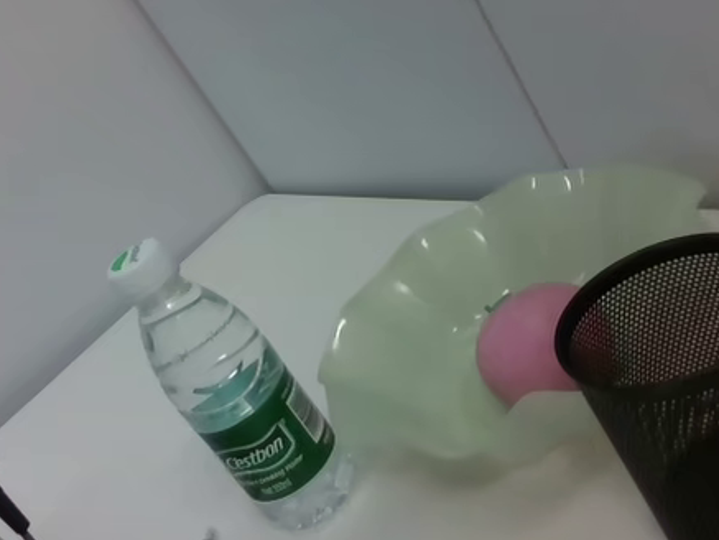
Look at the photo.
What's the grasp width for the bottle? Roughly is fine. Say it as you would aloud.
Six centimetres
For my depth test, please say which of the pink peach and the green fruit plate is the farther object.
The green fruit plate
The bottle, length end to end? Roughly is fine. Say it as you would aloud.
Eighteen centimetres
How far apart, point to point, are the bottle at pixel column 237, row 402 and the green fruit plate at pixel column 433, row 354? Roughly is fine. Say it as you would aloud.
Fourteen centimetres
